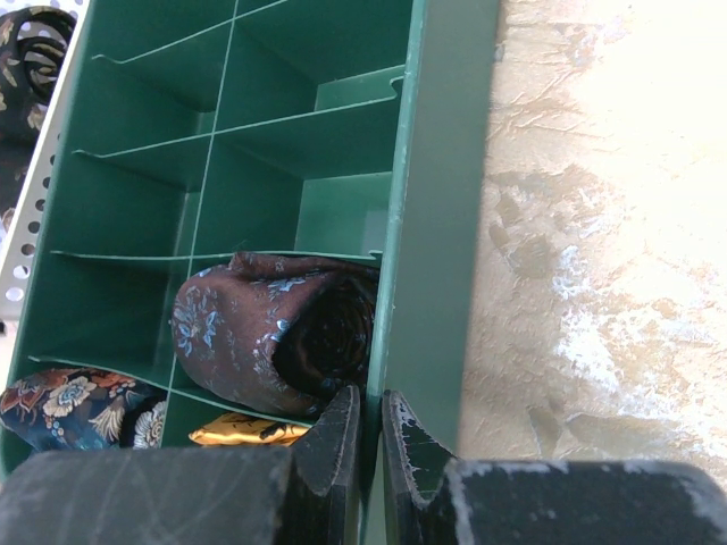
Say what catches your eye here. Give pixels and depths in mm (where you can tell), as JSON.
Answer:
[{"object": "brown tie", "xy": [272, 341]}, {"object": "green tray", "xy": [445, 170], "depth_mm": 177}, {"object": "black-and-gold tie", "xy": [15, 78]}]

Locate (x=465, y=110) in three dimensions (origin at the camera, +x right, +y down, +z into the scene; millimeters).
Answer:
(40, -63, 193)

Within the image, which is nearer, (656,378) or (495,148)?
(656,378)

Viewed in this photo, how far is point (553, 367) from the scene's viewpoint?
0.632 feet

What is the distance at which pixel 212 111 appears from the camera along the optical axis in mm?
338

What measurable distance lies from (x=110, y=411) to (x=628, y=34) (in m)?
0.27

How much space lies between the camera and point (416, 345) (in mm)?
158

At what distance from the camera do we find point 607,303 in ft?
0.61

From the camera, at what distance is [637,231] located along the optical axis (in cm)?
18.5

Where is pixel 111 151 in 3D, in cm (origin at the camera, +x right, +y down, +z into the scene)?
(-15.3, -7.4, 30.4)

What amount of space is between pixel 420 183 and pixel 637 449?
122 millimetres

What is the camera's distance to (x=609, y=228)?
191mm

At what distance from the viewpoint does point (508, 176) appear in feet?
0.72

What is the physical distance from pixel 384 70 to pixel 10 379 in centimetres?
25.9

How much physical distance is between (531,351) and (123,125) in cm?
27.1

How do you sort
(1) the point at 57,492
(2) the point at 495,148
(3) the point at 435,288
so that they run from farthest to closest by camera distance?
(2) the point at 495,148 → (3) the point at 435,288 → (1) the point at 57,492

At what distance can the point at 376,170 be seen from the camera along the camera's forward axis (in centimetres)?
25.2

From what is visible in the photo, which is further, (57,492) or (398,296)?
(398,296)
